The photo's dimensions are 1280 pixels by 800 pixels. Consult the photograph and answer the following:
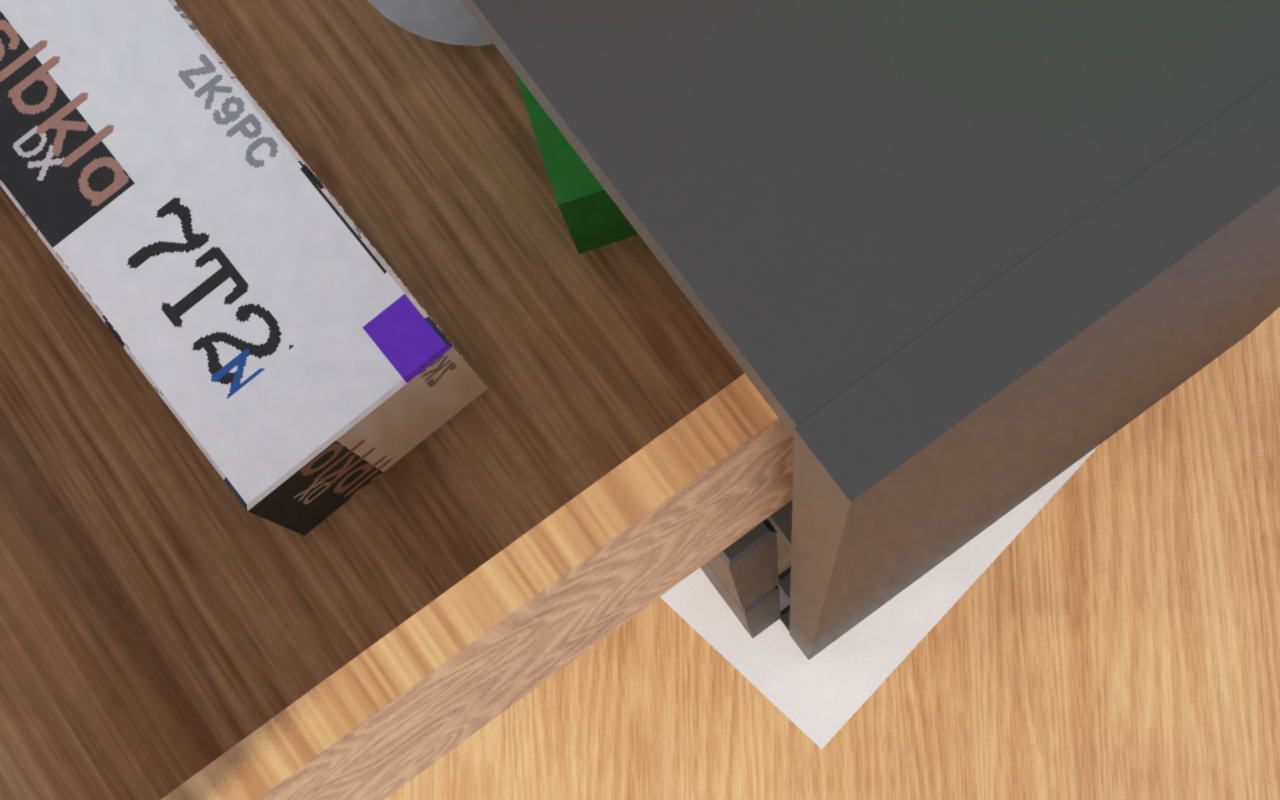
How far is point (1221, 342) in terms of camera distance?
522mm

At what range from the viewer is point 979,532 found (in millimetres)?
600

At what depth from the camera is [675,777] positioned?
60.6 centimetres

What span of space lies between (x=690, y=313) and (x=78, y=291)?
0.13 m

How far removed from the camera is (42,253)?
0.36 metres

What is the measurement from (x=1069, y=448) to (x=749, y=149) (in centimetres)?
28.3

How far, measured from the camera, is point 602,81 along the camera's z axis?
8.72 inches

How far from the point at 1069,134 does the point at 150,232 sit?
0.18m

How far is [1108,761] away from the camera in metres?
0.59

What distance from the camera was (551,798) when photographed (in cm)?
60.8

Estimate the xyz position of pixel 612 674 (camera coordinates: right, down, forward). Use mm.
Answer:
(-10, 96, 614)

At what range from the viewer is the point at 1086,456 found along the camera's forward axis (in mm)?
615

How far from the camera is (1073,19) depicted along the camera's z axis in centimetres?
21.8

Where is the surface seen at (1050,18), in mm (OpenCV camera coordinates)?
(51, -48, 218)

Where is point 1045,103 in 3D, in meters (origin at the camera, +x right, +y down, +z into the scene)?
(0.050, -0.037, 0.216)

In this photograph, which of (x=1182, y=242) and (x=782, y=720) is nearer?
(x=1182, y=242)

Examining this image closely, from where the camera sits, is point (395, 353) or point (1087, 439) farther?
point (1087, 439)

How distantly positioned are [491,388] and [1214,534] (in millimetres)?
348

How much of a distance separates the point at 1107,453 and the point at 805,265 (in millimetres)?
427

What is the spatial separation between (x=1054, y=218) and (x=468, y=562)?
0.16 m

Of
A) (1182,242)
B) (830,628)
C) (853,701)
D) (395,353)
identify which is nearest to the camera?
(1182,242)

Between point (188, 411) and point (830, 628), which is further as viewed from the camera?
point (830, 628)

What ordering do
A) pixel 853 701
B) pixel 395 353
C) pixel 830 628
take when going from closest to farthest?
pixel 395 353 → pixel 830 628 → pixel 853 701
